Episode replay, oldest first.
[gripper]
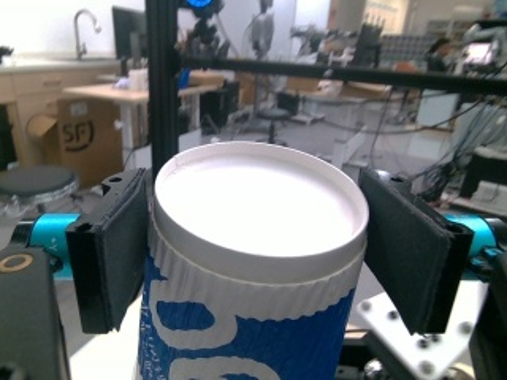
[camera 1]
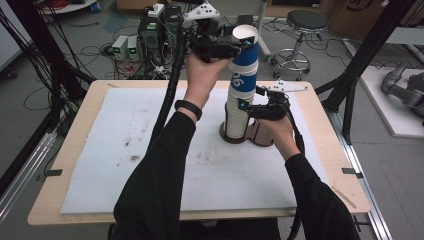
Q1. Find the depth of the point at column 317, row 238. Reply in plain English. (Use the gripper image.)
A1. It's roughly 0.3 feet from the lens.

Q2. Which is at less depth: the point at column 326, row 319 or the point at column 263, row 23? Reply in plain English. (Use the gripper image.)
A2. The point at column 326, row 319 is closest.

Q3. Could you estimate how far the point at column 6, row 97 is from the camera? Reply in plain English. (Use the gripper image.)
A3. About 7.1 feet from the camera.

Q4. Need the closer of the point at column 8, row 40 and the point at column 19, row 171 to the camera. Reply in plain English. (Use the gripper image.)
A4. The point at column 19, row 171, by the look of it.

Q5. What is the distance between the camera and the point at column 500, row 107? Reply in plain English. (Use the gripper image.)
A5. 8.4 feet or so.

